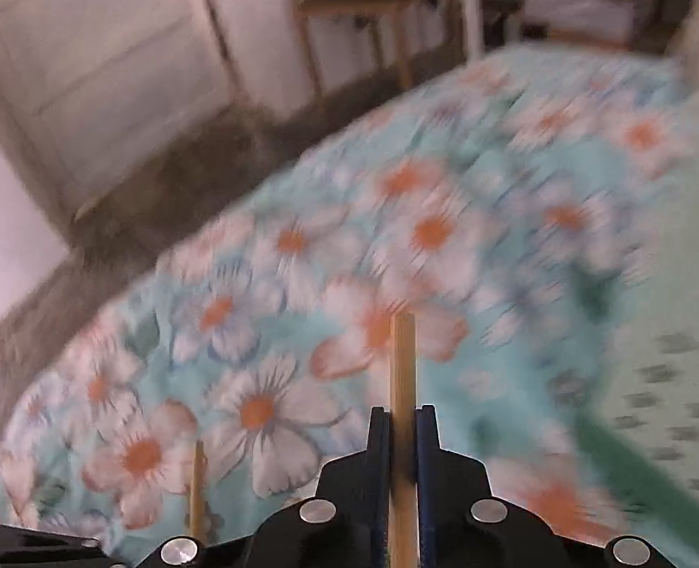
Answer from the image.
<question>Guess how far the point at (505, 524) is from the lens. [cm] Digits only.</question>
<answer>6.3</answer>
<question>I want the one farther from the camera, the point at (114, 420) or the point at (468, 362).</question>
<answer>point at (114, 420)</answer>
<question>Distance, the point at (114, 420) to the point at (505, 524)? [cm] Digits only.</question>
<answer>22.5</answer>
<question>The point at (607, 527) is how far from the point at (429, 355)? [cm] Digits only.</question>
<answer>10.3</answer>
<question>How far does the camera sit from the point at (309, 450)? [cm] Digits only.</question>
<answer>18.4</answer>
